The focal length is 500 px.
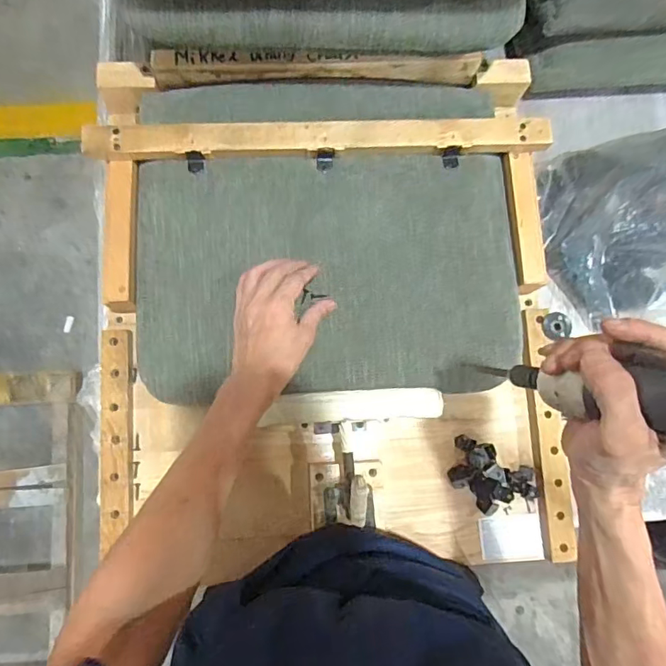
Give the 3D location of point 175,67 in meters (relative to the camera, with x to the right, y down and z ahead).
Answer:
(-0.189, -0.318, 0.596)

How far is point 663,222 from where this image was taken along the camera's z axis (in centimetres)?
64.0

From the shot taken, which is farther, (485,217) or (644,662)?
(485,217)

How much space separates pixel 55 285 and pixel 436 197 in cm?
117.6

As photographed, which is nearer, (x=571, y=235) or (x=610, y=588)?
(x=610, y=588)

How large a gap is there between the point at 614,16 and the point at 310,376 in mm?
583

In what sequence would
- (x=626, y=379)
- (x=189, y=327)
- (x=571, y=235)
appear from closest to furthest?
(x=626, y=379), (x=189, y=327), (x=571, y=235)

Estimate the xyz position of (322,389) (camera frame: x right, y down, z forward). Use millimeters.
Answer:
(-12, 61, 534)

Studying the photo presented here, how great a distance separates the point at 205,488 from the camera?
1.290ft

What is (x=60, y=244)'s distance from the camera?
1377mm

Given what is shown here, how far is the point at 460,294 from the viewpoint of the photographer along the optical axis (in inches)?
22.81

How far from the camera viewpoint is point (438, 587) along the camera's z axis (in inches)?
17.24

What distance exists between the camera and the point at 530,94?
2.331 ft

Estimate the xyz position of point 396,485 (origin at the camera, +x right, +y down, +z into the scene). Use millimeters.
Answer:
(76, 184, 601)

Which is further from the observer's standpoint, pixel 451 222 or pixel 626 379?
pixel 451 222

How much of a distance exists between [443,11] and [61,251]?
1228mm

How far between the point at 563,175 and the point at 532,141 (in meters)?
0.098

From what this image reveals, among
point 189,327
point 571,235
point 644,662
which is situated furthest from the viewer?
point 571,235

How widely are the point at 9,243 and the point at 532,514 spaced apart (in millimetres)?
1442

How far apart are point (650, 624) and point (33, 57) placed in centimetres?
176.1

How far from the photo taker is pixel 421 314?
566 millimetres

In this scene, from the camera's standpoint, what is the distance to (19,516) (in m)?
1.227

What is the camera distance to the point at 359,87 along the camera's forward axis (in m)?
0.610
